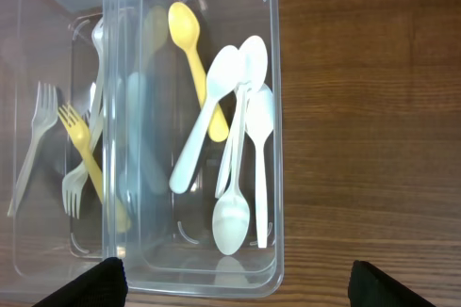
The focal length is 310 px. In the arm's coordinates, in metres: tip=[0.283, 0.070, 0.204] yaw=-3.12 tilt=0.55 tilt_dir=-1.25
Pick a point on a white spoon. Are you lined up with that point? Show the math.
White spoon: at (225, 72)
Spot straight below the gripper: (275, 217)
Offset right in the image ≈ -0.047 m
Offset up in the image ≈ 0.143 m
Image right, in the arm's axes = (cos(yaw), sin(yaw)) = (cos(-3.12), sin(-3.12)) = (-1.000, -0.022)
Image up, in the arm's axes = (-sin(yaw), cos(yaw)) = (0.022, -1.000)
Move = offset right × image right + offset up × image up = -0.047 × (-1.000, -0.022) + 0.143 × (0.022, -1.000) = (0.050, -0.142) m
Goal = tip + move = (0.283, 0.070) + (0.050, -0.142) = (0.333, -0.072) m
Distance to move = √(0.050² + (-0.142)²) = 0.151 m
Lined up (within 0.02 m)? 0.151 ≥ 0.02, so no
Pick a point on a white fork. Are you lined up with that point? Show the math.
White fork: at (45, 109)
Spot straight below the gripper: (275, 217)
Offset right in the image ≈ -0.280 m
Offset up in the image ≈ 0.125 m
Image right, in the arm's axes = (cos(yaw), sin(yaw)) = (cos(-3.12), sin(-3.12)) = (-1.000, -0.022)
Image up, in the arm's axes = (-sin(yaw), cos(yaw)) = (0.022, -1.000)
Move = offset right × image right + offset up × image up = -0.280 × (-1.000, -0.022) + 0.125 × (0.022, -1.000) = (0.283, -0.119) m
Goal = tip + move = (0.283, 0.070) + (0.283, -0.119) = (0.566, -0.049) m
Distance to move = √(0.283² + (-0.119)²) = 0.307 m
Lined up (within 0.02 m)? 0.307 ≥ 0.02, so no
